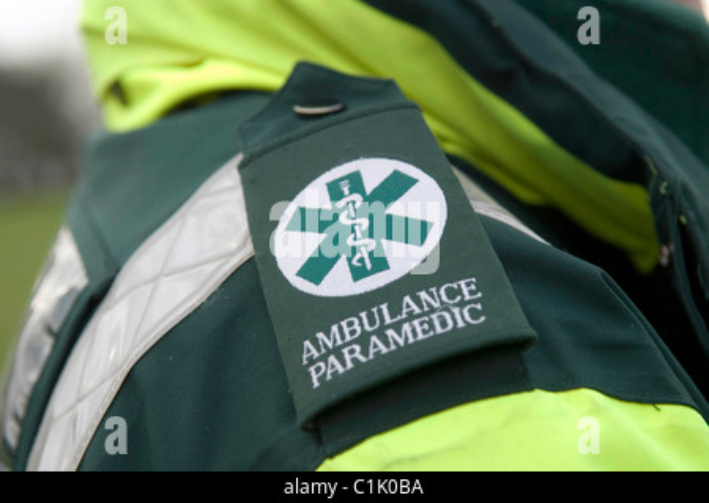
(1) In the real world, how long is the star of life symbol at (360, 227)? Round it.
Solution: About 4 centimetres.
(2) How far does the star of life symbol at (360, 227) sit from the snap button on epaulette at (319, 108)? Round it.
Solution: About 4 centimetres.
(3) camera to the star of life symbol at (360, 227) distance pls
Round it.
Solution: About 28 centimetres.
